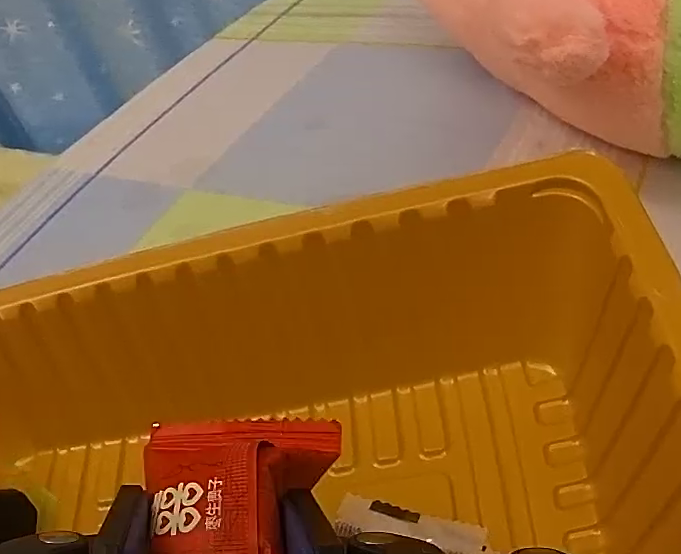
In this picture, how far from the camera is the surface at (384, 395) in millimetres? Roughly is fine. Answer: 264 millimetres from the camera.
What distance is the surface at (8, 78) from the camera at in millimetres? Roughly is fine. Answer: 1002 millimetres.
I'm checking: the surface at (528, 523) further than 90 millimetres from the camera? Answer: Yes.
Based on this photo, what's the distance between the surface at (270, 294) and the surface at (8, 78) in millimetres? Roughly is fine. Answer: approx 935 millimetres
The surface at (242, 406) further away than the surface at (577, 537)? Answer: Yes.
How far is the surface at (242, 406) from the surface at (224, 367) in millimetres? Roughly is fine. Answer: Around 18 millimetres, point to point.
